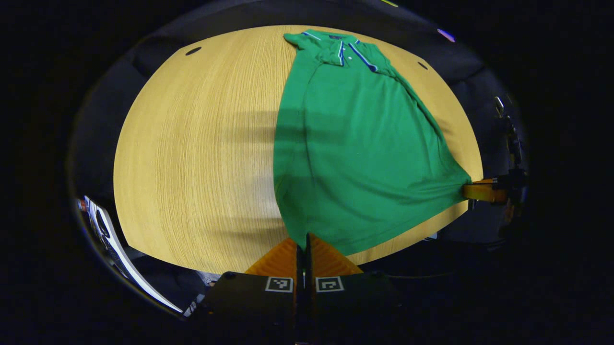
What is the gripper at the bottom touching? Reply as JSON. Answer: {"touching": "green shirt"}
Please tell me the depth of the wooden table near (x=192, y=158) as seen from the camera. Answer: I'd say 17.9 centimetres.
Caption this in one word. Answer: Shirt
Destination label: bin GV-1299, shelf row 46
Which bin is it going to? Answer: Bin GV-1299
Say the depth of the spot at pixel (x=306, y=113). Answer: I'd say 21.6 centimetres.
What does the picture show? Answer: A green short-sleeved shirt with blue and white trim is spread on a wooden table, with orange grippers at its hem.
